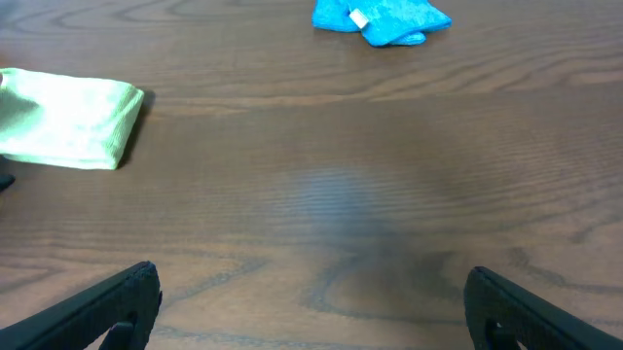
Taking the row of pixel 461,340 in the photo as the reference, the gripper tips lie above it.
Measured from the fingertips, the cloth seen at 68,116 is 37.6 cm away.
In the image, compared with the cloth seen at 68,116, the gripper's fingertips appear lower.
